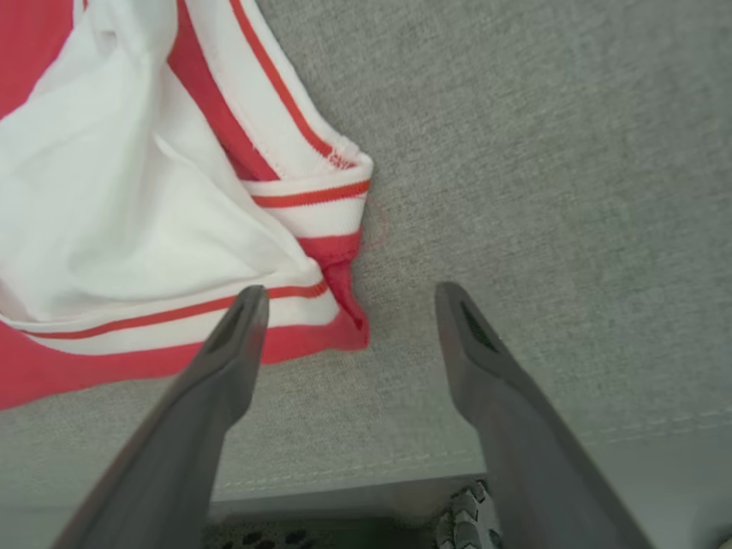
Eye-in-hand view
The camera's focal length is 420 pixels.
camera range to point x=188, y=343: 5.6 inches
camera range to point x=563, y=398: 5.1 inches
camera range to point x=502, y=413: 2.9 inches
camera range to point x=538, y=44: 4.1 inches
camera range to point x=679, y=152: 4.0 inches
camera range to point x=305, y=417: 6.2 inches
